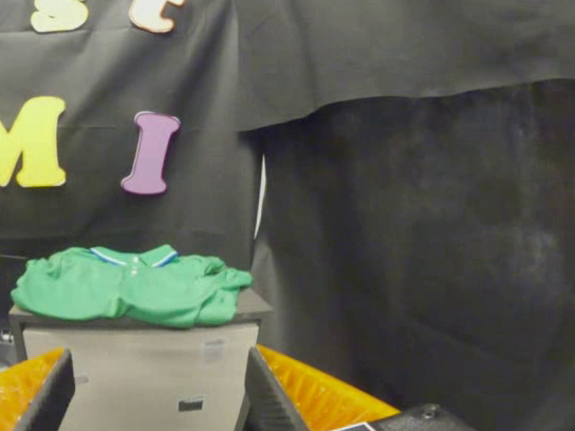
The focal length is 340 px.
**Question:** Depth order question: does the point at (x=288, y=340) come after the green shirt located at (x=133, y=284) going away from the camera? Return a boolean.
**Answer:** True

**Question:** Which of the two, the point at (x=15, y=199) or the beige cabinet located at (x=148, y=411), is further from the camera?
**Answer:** I think the point at (x=15, y=199).

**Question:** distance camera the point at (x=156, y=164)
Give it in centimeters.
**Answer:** I'd estimate 98.1 centimeters.

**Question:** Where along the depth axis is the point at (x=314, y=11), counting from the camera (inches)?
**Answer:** Its depth is about 26.4 inches.

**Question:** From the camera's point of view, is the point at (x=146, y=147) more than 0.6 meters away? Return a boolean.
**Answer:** True

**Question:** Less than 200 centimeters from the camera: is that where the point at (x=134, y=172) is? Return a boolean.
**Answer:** True

